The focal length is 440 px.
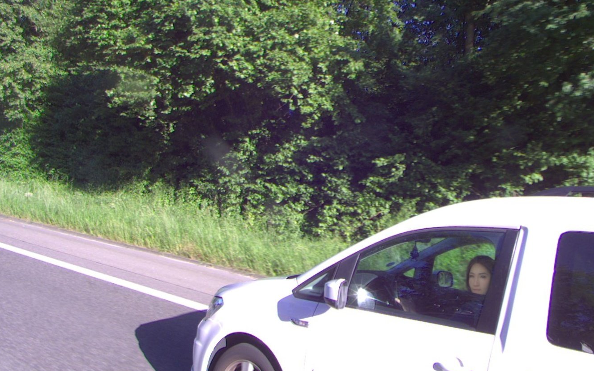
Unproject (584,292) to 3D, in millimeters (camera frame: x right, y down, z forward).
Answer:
(1466, 525, 2128)

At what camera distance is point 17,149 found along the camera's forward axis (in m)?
24.8

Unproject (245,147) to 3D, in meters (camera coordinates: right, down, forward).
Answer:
(-1.71, -1.20, 14.99)

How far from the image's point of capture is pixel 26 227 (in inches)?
580

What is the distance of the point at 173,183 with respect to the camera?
17587mm

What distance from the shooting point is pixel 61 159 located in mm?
22325

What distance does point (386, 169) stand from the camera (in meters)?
12.1

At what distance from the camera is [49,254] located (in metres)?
9.57

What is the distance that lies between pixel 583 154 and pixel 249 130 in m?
10.7

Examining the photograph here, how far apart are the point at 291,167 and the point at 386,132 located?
3.15 metres

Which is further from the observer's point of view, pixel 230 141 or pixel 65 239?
pixel 230 141

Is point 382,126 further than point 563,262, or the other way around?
point 382,126

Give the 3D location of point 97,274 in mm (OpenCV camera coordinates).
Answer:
(-3527, 1522, 8026)

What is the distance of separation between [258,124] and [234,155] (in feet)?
4.74

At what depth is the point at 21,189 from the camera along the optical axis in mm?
20219

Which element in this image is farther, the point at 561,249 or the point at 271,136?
the point at 271,136

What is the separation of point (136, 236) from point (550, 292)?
1181 centimetres

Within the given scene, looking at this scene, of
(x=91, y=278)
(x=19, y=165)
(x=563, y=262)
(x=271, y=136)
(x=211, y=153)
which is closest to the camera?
(x=563, y=262)

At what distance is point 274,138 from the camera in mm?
15872

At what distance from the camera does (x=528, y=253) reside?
210cm

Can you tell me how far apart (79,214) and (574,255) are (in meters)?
15.0

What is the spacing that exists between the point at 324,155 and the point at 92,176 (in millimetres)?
12872

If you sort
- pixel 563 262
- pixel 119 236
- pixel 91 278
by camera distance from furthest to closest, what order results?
pixel 119 236 → pixel 91 278 → pixel 563 262
